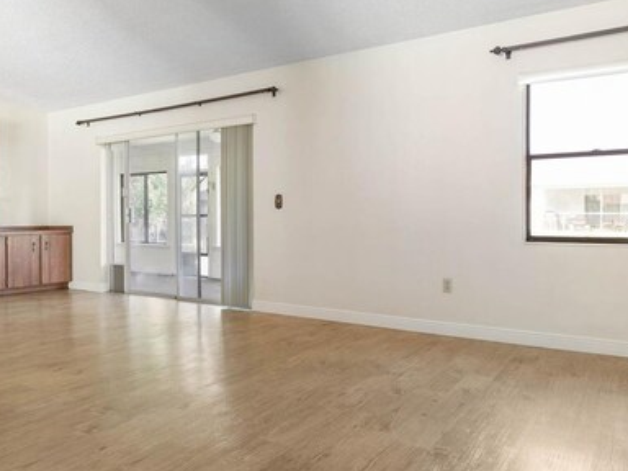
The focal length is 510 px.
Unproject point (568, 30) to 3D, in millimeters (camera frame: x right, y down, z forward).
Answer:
(1950, -1607, 4274)

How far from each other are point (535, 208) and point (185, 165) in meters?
4.15

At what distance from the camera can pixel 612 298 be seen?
4.17 m

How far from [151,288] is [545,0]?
588 cm

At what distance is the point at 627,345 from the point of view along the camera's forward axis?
4.13m

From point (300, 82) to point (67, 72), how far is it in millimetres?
3084

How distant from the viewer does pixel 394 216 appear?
4.96 metres

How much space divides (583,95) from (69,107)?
21.5 ft

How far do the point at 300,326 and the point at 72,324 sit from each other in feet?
7.32

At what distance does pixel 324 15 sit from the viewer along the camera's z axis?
178 inches

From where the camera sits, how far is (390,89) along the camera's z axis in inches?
196

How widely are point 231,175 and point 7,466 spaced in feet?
14.2

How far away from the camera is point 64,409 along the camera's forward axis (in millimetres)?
2568

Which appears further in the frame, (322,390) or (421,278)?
(421,278)

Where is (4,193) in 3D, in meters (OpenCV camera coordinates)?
(-4.59, -0.62, 6.99)

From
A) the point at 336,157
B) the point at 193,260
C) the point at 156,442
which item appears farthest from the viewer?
the point at 193,260

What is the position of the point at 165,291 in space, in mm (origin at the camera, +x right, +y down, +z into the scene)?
(-2127, 802, 7032)

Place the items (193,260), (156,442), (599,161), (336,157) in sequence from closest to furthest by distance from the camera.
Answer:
(156,442) < (599,161) < (336,157) < (193,260)

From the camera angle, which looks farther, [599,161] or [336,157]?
[336,157]

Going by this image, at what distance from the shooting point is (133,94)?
664 centimetres

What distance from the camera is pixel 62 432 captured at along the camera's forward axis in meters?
2.29

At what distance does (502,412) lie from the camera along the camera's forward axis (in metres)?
2.85
